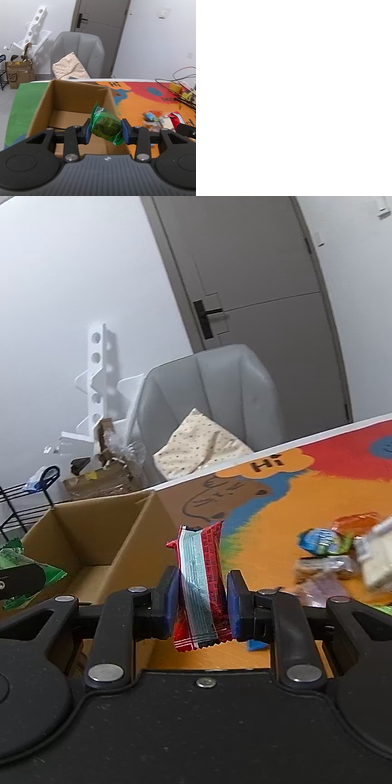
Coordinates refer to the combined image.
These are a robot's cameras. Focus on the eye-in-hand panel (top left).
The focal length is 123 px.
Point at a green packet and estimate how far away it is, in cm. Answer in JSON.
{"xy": [106, 125], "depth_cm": 13.1}
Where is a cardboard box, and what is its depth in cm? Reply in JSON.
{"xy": [76, 102], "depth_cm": 33.9}
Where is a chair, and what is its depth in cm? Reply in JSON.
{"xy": [79, 54], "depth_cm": 107.2}
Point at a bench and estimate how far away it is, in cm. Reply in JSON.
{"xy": [135, 104], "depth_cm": 48.3}
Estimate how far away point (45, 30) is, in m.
1.491
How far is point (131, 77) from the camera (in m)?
1.811
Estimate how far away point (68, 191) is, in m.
0.036
